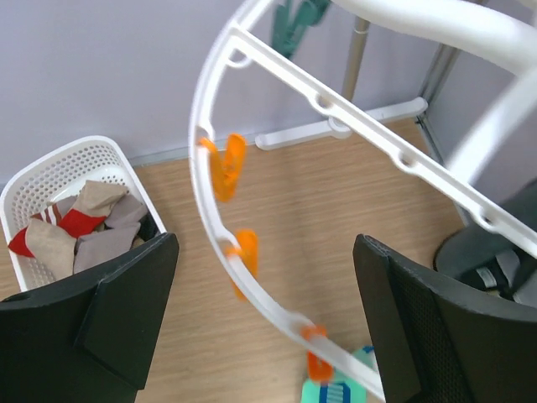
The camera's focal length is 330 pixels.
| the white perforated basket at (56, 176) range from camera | 66.6 cm |
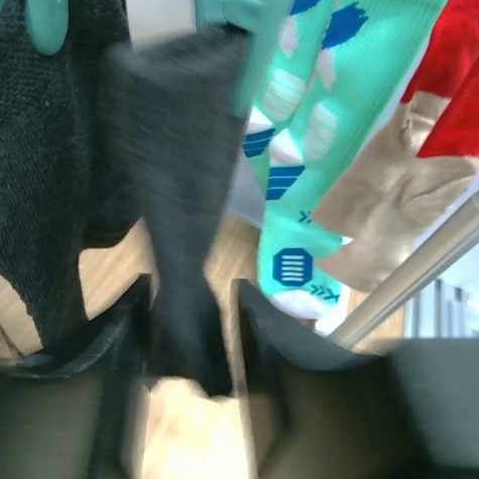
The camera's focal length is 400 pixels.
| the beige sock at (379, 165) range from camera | 28.5 cm |
